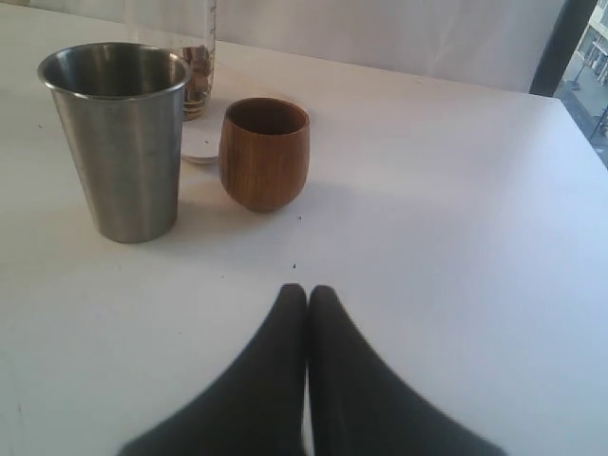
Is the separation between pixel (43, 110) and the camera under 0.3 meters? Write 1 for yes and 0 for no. 0
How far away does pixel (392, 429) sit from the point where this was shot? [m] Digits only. 0.061
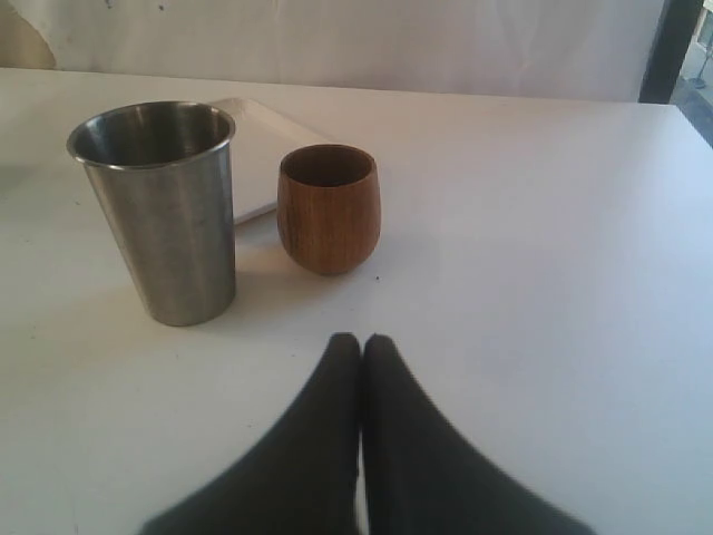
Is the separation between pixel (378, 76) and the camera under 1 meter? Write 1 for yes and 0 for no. 1
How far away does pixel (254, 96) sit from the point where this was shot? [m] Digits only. 0.691
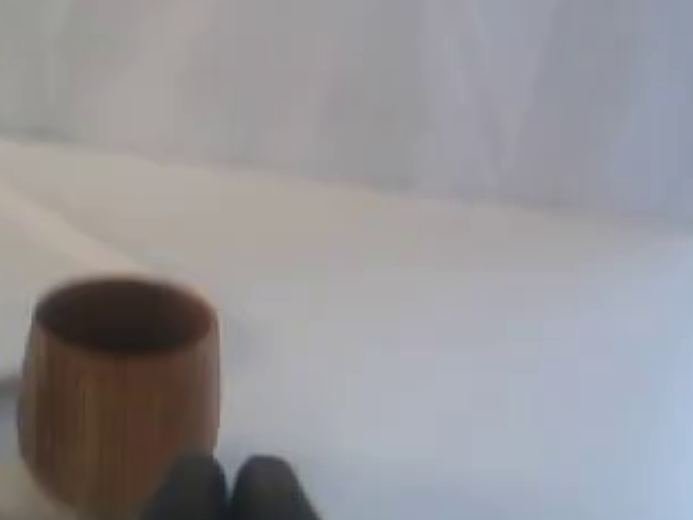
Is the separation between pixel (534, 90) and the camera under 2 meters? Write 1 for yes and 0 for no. 1
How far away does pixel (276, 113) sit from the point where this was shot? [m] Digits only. 0.742
